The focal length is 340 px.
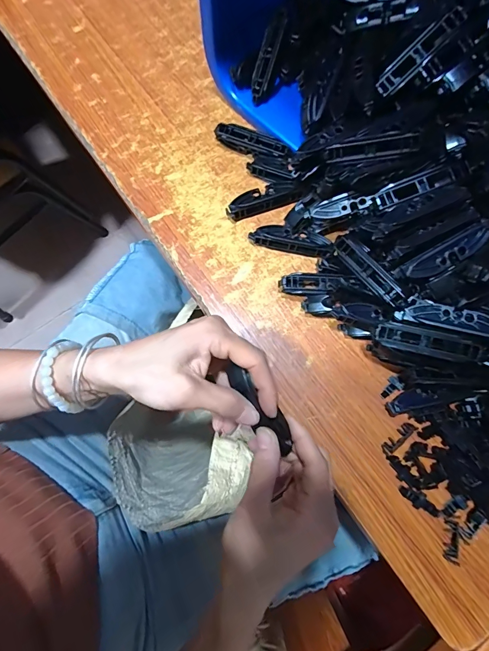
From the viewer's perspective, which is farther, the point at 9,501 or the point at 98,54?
the point at 98,54

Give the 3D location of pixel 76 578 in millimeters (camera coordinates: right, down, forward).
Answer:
(-142, 214, 290)

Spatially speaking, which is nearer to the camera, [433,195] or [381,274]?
[433,195]

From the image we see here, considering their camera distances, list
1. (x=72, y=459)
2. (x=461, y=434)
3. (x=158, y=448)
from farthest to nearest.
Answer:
(x=158, y=448)
(x=72, y=459)
(x=461, y=434)

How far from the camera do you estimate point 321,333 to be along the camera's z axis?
32.2 centimetres

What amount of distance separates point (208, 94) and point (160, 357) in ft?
1.054

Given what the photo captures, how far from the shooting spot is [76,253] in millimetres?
962

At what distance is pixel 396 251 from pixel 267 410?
157mm

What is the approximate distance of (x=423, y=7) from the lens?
29.1cm

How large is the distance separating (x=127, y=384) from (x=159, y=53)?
385 millimetres

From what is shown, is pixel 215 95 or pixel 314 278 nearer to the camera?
pixel 314 278

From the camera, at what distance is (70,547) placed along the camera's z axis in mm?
293

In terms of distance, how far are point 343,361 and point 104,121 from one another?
35.1 centimetres

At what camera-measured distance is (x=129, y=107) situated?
373 mm

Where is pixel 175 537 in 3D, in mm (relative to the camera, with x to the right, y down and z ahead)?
(-80, 247, 398)

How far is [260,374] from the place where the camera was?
8.97 inches

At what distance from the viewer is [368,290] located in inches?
11.60

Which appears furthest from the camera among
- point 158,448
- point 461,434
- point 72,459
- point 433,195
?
point 158,448

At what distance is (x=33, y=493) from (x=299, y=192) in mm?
372

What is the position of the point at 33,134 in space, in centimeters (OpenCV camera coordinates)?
(-61.2, -55.4, 99.1)

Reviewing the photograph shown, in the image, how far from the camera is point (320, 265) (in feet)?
1.067

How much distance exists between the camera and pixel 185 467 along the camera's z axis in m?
0.473

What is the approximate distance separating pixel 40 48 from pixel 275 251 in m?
0.359
